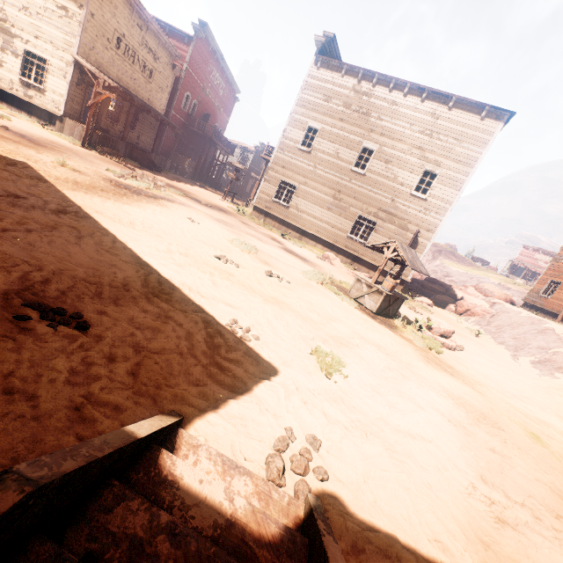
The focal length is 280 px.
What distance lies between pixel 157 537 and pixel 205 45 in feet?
115

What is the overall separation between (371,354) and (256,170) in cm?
4636

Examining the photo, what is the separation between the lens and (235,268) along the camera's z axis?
6551 mm

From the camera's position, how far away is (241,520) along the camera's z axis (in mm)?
1502

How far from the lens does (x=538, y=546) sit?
2.65 meters

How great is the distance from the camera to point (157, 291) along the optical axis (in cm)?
392

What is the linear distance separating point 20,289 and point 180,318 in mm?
1545

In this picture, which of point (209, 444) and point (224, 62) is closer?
point (209, 444)

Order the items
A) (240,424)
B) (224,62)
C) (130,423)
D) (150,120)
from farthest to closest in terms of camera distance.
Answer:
1. (224,62)
2. (150,120)
3. (240,424)
4. (130,423)

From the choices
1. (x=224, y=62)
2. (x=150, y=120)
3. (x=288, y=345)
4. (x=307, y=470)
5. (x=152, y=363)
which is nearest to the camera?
(x=307, y=470)

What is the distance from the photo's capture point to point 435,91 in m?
16.0

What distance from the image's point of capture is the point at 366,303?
9.29 metres

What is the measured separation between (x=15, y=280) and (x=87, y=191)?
5480 mm

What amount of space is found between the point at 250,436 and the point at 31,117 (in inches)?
878

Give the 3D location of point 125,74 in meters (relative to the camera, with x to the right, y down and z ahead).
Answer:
(-10.42, -13.82, 18.78)

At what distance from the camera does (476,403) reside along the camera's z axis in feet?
17.8

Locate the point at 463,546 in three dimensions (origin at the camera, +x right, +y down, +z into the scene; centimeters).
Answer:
(145, 211, 224)

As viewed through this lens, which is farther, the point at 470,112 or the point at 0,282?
the point at 470,112

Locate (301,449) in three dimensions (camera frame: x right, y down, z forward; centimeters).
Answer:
(17, 144, 240)

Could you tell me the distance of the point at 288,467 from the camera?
2.21m

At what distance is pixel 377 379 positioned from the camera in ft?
14.6

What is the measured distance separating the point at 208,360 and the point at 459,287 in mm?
26764

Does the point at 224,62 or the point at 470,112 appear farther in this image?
the point at 224,62
